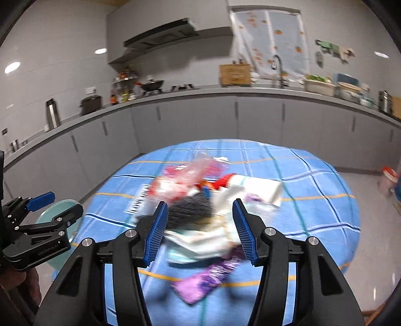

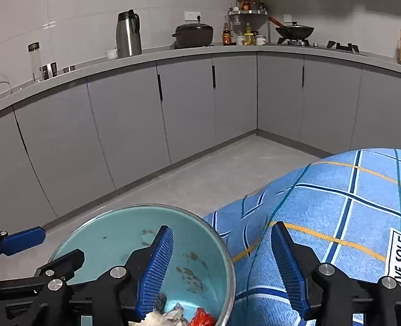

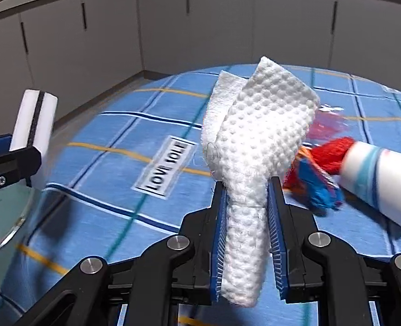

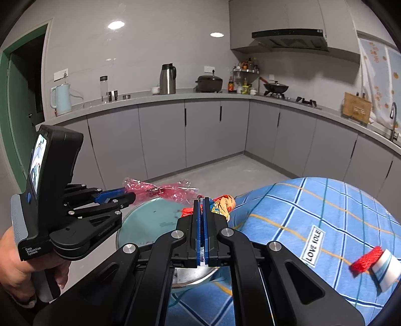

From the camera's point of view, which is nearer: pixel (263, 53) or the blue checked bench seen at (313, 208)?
The blue checked bench seen at (313, 208).
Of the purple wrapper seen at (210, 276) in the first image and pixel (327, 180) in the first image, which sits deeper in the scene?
Pixel (327, 180) in the first image.
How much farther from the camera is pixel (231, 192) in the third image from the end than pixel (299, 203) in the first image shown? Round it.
103 cm.
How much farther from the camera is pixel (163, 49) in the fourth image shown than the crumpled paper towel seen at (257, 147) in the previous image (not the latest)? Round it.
125 cm.
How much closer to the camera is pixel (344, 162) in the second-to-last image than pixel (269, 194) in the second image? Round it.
8 cm.
